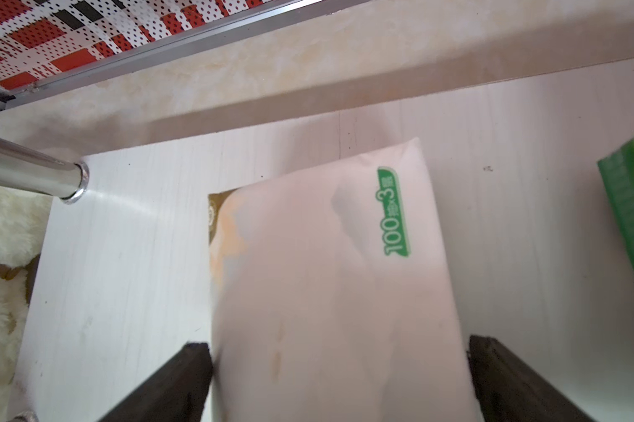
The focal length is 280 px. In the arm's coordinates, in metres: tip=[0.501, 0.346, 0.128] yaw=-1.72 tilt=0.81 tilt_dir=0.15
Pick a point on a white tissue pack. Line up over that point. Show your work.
White tissue pack: pixel (324, 282)
Going straight down, the gripper lands at: (338, 364)
Offset right in the image ≈ 0.000 m
Offset up in the image ≈ 0.024 m
Image right, in the arm's axes = (cos(yaw), sin(yaw)) = (cos(-1.72), sin(-1.72)) = (-0.149, -0.989)
Image up, in the arm's axes = (-sin(yaw), cos(yaw)) = (0.989, -0.149)
Move = offset right × image right + offset up × image up = 0.000 × (-0.149, -0.989) + 0.024 × (0.989, -0.149) = (0.024, -0.004) m
Goal = tip + move = (0.501, 0.346) + (0.024, -0.004) = (0.525, 0.342) m
Length of the move = √(0.024² + (-0.004)²) = 0.024 m
Lined up already (within 0.02 m)? 0.024 ≥ 0.02, so no
